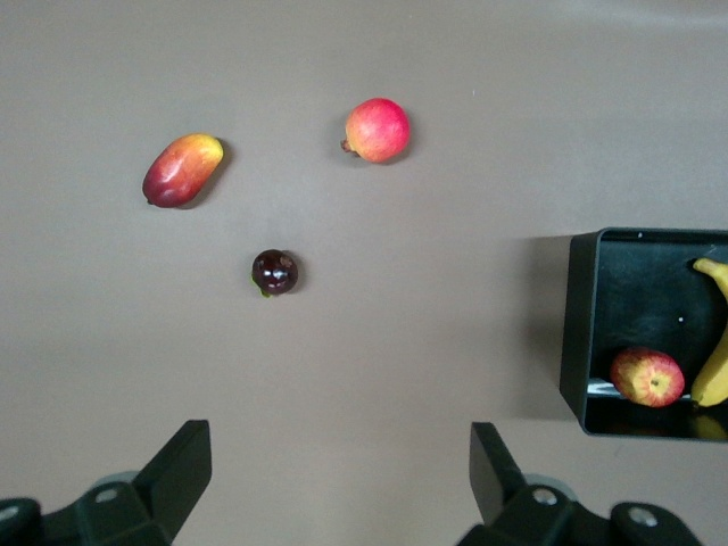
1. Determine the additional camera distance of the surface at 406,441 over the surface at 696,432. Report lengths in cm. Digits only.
12.2
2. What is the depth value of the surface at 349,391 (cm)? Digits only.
62.8
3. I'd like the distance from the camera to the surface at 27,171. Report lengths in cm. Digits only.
62.9
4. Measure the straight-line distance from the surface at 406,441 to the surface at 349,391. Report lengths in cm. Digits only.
10.9
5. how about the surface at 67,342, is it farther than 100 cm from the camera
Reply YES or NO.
NO
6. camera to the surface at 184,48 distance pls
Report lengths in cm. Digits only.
59.4
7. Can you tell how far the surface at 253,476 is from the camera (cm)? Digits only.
65.3
